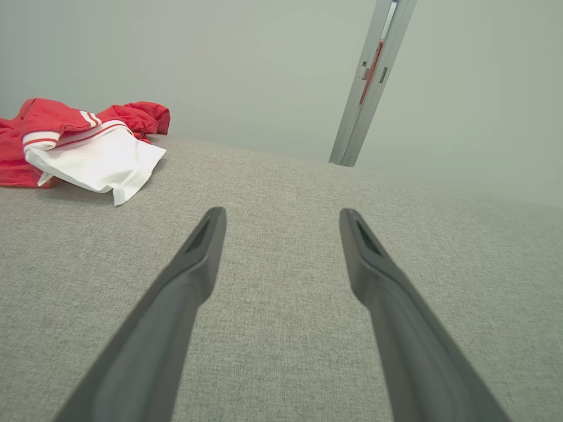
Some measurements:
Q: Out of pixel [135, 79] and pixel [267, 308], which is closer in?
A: pixel [267, 308]
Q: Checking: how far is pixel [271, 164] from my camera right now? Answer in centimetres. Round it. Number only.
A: 42
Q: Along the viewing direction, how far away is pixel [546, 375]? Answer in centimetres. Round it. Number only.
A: 22
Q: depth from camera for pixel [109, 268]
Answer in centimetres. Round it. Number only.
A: 22
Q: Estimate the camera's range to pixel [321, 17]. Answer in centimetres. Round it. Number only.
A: 60
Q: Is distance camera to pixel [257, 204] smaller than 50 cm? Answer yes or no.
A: yes
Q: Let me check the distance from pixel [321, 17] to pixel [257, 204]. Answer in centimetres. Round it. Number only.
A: 51
